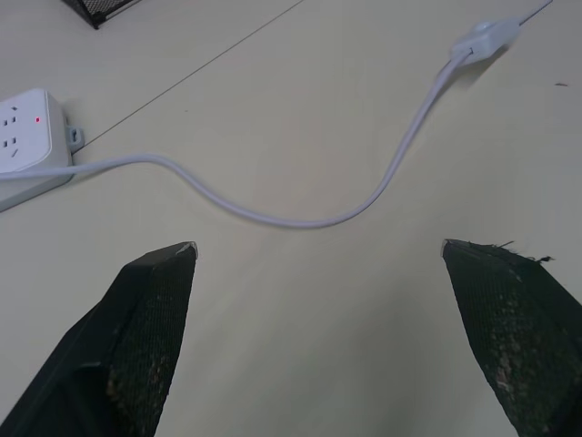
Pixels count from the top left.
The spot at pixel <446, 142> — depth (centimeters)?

22.2 cm

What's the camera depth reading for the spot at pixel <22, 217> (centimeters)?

25.6 cm

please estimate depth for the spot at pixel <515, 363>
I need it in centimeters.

7.0 cm

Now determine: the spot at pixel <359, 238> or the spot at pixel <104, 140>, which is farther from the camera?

the spot at pixel <104, 140>

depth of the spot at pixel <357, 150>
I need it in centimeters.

23.2 cm

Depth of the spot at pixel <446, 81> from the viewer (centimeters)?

24.6 cm

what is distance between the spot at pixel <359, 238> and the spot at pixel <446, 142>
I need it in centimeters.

8.7 cm

